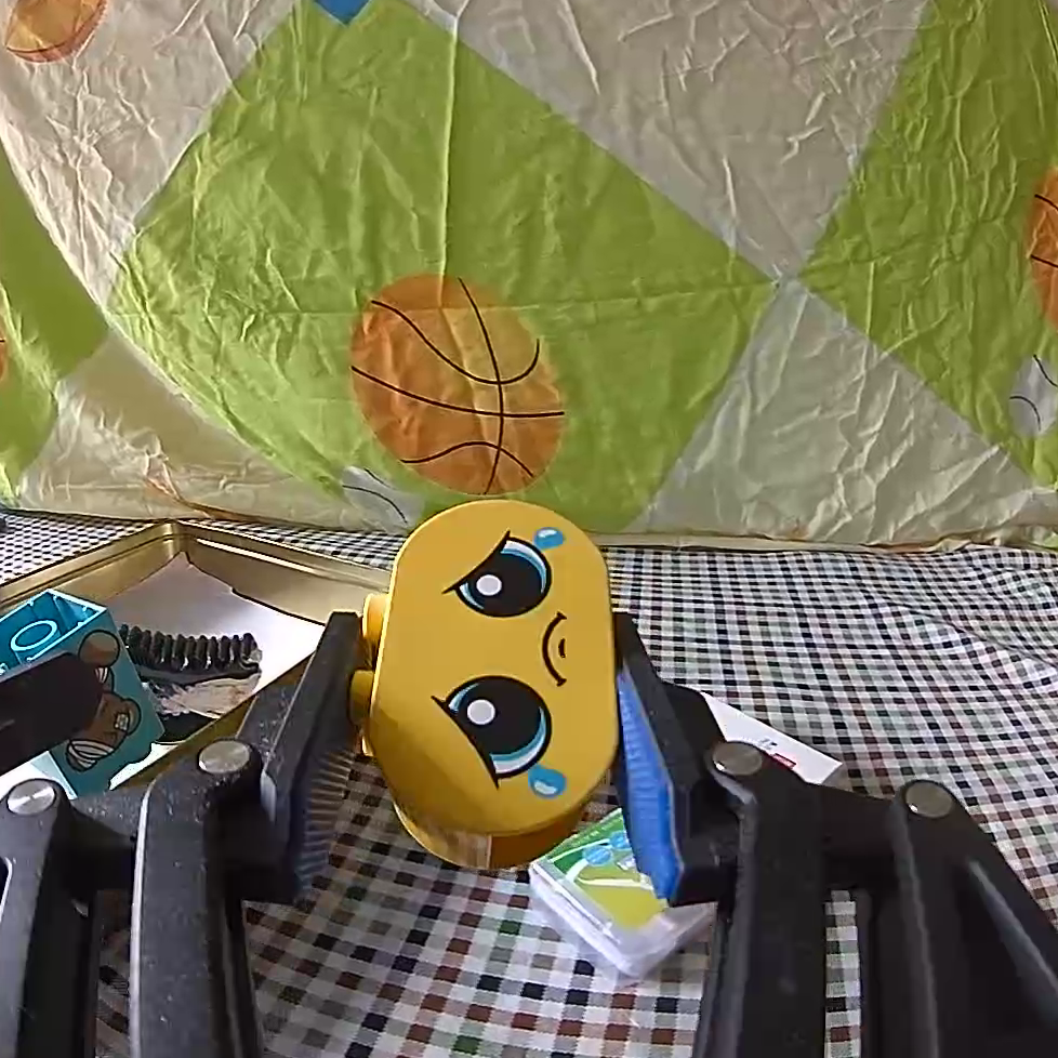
### Would moving the teal block near [55, 623] rightward in the camera view bring it horizontally closer to the yellow face block near [494, 677]?
yes

### With x set to the teal block near [55, 623]'s center column, would img[:, x:] contain the yellow face block near [494, 677]'s center?
yes

